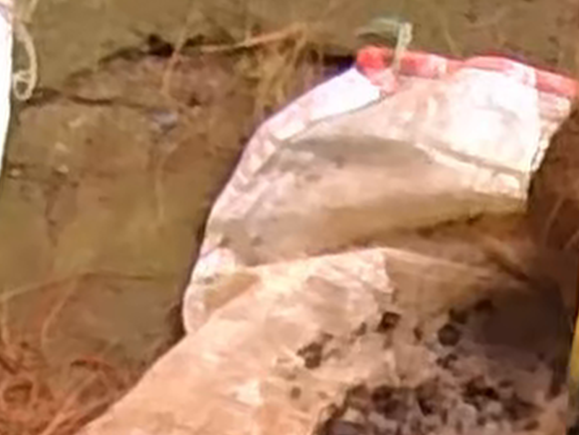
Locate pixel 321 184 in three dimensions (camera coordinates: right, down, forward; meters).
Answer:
(0.017, -0.017, 0.644)

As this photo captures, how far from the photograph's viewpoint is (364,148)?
64.5 centimetres

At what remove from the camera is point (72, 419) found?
60.6 cm

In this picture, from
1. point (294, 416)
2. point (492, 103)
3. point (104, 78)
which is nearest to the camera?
point (294, 416)

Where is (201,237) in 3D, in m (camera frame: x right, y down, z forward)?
(-0.044, 0.010, 0.648)

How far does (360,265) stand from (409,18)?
0.158m

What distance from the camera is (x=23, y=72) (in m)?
0.627

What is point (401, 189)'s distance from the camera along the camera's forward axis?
634 mm

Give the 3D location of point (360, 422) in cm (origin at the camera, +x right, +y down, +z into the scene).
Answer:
(3.3, 9.4, 58.3)

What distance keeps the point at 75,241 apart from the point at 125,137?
0.227 feet

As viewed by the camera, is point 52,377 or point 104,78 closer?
point 52,377

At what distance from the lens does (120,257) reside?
654 millimetres

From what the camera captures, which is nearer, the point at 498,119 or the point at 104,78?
the point at 498,119

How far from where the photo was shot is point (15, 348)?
63.4 centimetres

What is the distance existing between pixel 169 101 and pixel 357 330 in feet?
0.603

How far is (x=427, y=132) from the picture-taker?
2.097ft

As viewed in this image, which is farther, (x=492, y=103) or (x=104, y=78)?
(x=104, y=78)

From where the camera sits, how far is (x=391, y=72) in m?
0.678

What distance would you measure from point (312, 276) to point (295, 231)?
34mm

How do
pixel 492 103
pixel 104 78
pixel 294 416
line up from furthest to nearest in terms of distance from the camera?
pixel 104 78
pixel 492 103
pixel 294 416

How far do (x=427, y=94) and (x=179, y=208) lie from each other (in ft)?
0.466

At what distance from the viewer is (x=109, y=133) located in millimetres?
705

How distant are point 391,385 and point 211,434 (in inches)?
3.37
